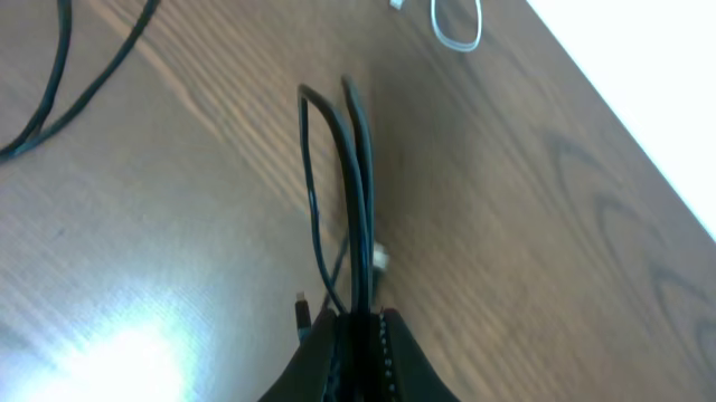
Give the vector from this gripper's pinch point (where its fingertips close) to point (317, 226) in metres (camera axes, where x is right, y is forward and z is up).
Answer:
(-0.036, 0.215, 0.013)

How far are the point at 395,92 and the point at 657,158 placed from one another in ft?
1.090

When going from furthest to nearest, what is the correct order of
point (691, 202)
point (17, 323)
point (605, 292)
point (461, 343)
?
point (691, 202) → point (605, 292) → point (461, 343) → point (17, 323)

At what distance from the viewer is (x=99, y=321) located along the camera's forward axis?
0.842ft

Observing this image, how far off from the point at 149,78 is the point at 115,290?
16.4 cm

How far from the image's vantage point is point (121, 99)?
27.6 centimetres

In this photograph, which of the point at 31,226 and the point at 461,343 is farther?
the point at 461,343

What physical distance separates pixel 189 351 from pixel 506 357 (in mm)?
284

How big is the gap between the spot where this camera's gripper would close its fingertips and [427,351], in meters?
0.262

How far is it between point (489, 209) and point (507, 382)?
0.553 feet

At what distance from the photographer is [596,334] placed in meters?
0.386

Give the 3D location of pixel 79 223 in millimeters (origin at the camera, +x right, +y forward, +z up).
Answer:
(-202, 259, -16)

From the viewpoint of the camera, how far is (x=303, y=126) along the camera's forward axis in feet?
1.038

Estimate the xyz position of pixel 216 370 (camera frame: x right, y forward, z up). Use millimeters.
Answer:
(-110, 276, -129)

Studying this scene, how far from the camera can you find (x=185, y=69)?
0.958ft

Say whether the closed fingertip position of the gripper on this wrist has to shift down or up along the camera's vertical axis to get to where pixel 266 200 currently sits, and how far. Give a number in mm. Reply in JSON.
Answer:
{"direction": "up", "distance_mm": 35}

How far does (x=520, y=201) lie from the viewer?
37.5 centimetres

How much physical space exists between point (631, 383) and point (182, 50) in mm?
556

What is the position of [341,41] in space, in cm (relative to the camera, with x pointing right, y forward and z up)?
(-1.7, 33.5, 14.8)

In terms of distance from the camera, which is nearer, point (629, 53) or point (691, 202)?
point (629, 53)

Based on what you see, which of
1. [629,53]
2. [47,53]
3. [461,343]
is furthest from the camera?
[629,53]

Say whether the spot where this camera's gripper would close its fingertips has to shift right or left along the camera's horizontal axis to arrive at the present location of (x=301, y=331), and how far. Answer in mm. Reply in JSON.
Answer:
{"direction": "left", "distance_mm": 47}

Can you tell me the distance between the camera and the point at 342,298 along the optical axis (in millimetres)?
311

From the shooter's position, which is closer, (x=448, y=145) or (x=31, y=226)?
(x=31, y=226)

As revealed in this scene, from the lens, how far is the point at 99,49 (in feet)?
0.902

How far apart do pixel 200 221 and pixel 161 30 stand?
6.22 inches

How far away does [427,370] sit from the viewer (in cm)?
6.4
